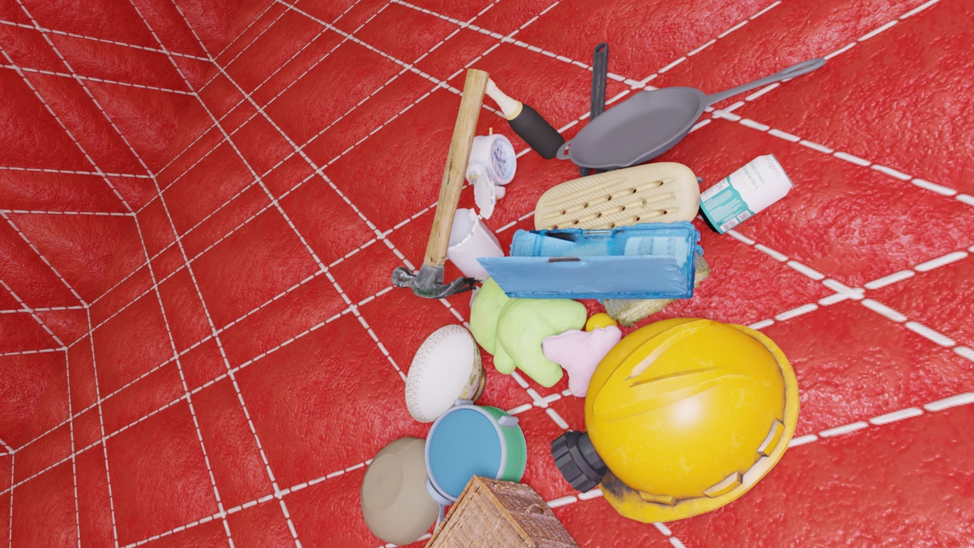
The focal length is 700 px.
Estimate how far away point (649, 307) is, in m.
0.827
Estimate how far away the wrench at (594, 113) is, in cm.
107.9
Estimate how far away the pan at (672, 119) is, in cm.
92.6
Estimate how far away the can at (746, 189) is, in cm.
81.7
